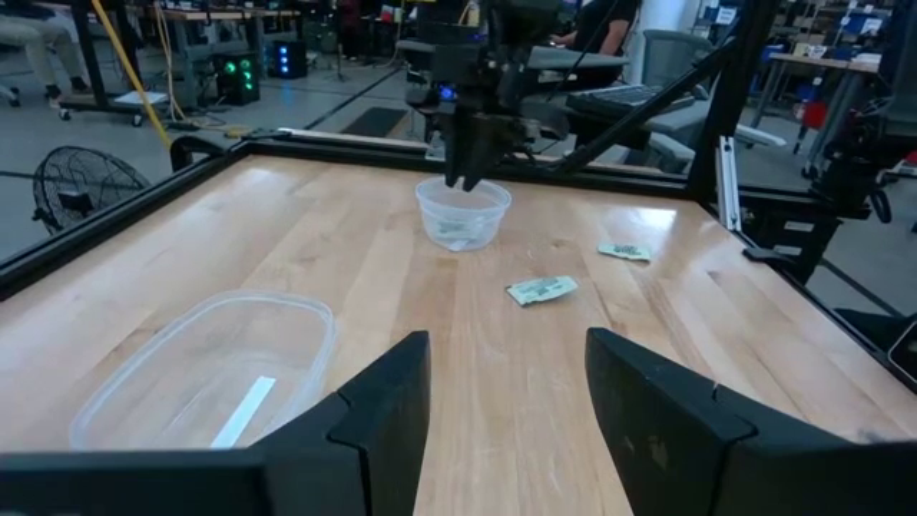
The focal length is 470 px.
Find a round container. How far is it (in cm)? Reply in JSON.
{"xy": [460, 214], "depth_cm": 49.2}
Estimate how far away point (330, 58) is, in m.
4.779
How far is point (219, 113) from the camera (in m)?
3.458
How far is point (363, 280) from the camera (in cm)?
44.2
